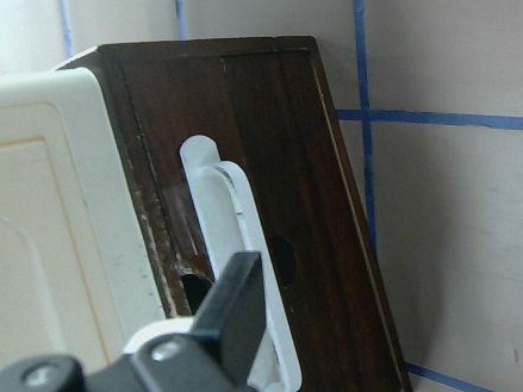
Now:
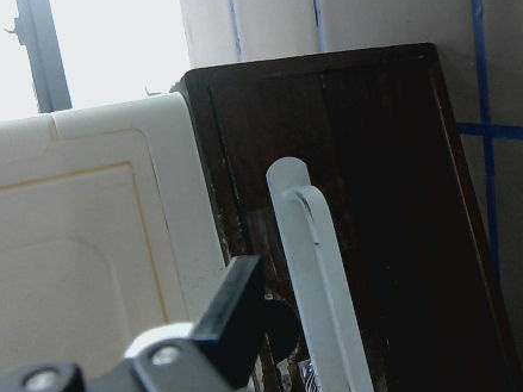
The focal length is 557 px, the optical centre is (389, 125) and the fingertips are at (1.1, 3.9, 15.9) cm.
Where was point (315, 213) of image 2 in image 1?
[237, 186]
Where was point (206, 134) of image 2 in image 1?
[121, 111]
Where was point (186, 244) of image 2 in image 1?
[106, 222]
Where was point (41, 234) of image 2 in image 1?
out of view
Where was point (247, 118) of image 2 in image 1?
[158, 97]
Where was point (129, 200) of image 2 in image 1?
[45, 176]
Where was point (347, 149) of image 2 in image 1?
[248, 130]
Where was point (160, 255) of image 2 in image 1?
[80, 233]
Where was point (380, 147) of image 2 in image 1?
[275, 129]
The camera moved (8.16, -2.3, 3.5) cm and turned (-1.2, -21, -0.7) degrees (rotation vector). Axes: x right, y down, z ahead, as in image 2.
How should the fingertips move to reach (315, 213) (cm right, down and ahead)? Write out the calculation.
In image 1: (237, 186)
Lens distortion: small
Corrected for the turn = (237, 186) rotated by (1.2, 21, 0.7) degrees = (444, 172)
Disparity in x = 444 − 315 = 129 px
Pixels from centre = 444 − 389 = 55 px
Depth = (focal length × move right − pixels from centre × move ahead) ÷ disparity = (557 × 8.16 − 55 × 3.5) ÷ 129 = (4545.12 − 192.5) ÷ 129 = 4352.62 ÷ 129 = 33.7 cm
Right of the camera = (x − centre x) × depth ÷ focal length = (315 − 389) × 33.7 ÷ 557 = -4.5 cm
Down from the camera = (y − centre y) × depth ÷ focal length = (213 − 125) × 33.7 ÷ 557 = 5.3 cm
From the fingertips = (right, down, depth) − fingertips = (-4.5, 5.3, 33.7) − (1.1, 3.9, 15.9) = (-5.6, 1.4, 17.8) cm
Between the fingers? no
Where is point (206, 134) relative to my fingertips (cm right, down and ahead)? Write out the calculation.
In image 1: (121, 111)
Lens distortion: small
Corrected for the turn = (121, 111) rotated by (1.2, 21, 0.7) degrees = (343, 99)
Disparity in x = 343 − 206 = 137 px
Pixels from centre = 343 − 389 = -46 px
Depth = (focal length × move right − pixels from centre × move ahead) ÷ disparity = (557 × 8.16 − (-46) × 3.5) ÷ 137 = (4545.12 − (-161)) ÷ 137 = 4706.12 ÷ 137 = 34.4 cm
Right of the camera = (x − centre x) × depth ÷ focal length = (206 − 389) × 34.4 ÷ 557 = -11.3 cm
Down from the camera = (y − centre y) × depth ÷ focal length = (134 − 125) × 34.4 ÷ 557 = 0.6 cm
From the fingertips = (right, down, depth) − fingertips = (-11.3, 0.6, 34.4) − (1.1, 3.9, 15.9) = (-12.4, -3.3, 18.5) cm
Between the fingers? no
